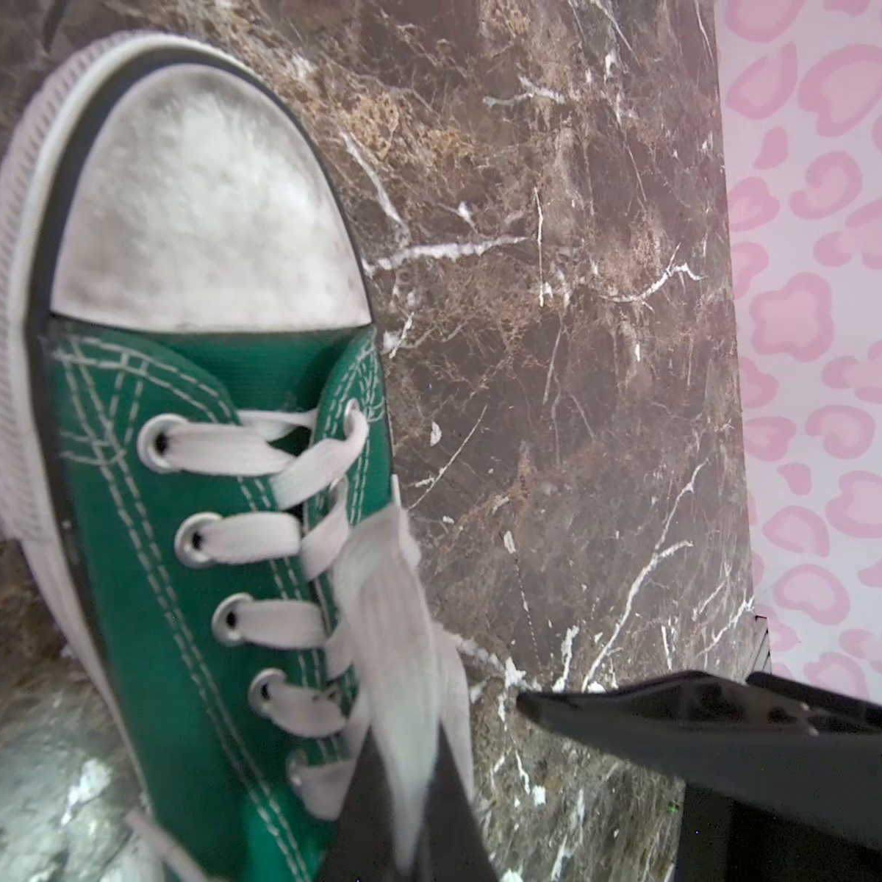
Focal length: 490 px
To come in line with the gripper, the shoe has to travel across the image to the right.
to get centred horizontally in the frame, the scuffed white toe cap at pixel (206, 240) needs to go right.
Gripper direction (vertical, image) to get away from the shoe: down.
